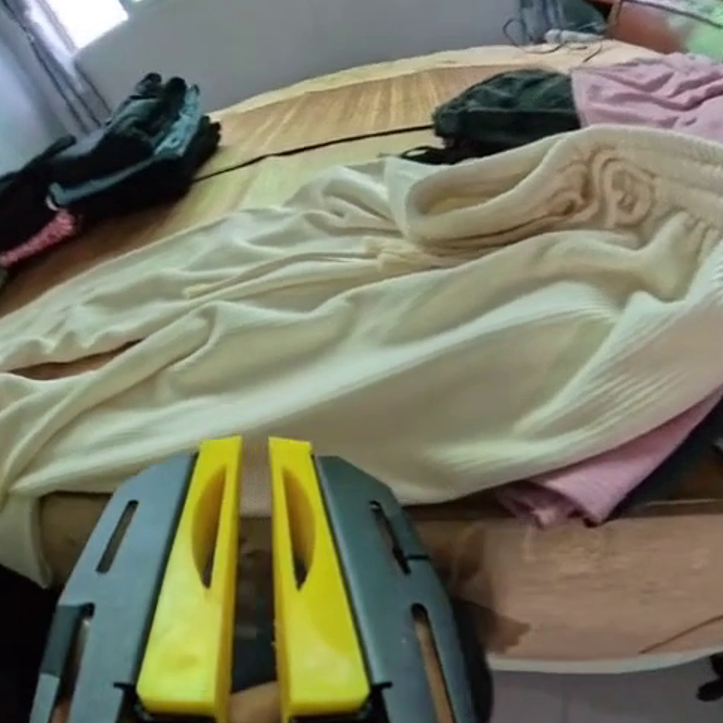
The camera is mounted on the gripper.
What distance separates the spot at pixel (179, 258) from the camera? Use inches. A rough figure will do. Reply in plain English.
In camera coordinates, the spot at pixel (179, 258) has a depth of 27 inches.

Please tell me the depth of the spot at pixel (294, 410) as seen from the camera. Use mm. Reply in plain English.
The distance between the lens and the spot at pixel (294, 410) is 348 millimeters.

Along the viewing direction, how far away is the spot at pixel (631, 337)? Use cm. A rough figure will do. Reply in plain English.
In this image, the depth of the spot at pixel (631, 337) is roughly 27 centimeters.

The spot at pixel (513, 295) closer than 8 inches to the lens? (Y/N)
N

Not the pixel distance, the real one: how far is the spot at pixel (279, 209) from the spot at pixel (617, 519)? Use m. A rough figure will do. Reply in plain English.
The Euclidean distance from the spot at pixel (279, 209) to the spot at pixel (617, 519) measures 0.68 meters.

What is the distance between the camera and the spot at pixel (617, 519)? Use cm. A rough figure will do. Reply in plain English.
From the viewpoint of this photo, the spot at pixel (617, 519) is 28 centimeters away.

